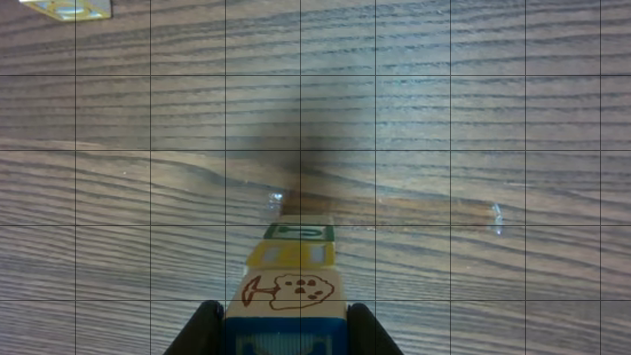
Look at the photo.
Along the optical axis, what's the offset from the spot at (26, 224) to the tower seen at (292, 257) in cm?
Depth difference is -9.2 centimetres.
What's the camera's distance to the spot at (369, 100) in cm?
Its depth is about 20.1 centimetres.
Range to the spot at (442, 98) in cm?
I'd estimate 20.0 centimetres.
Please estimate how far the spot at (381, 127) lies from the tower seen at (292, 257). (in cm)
Close to 10.6 centimetres.
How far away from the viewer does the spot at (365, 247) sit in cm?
Its depth is about 20.8 centimetres.
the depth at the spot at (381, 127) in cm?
Approximately 20.2 centimetres.
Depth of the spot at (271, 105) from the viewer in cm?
It's about 20.2 centimetres away.
